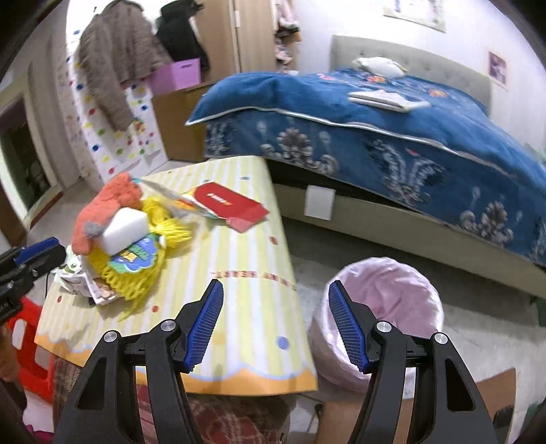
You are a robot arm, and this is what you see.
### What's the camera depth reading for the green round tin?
No green round tin in view, so I can't say.

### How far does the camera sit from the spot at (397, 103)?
13.0 in

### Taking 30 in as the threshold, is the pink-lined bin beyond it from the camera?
nope

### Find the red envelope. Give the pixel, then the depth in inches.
(232, 204), 13.3 in

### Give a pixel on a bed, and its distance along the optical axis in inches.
(392, 137), 14.8 in

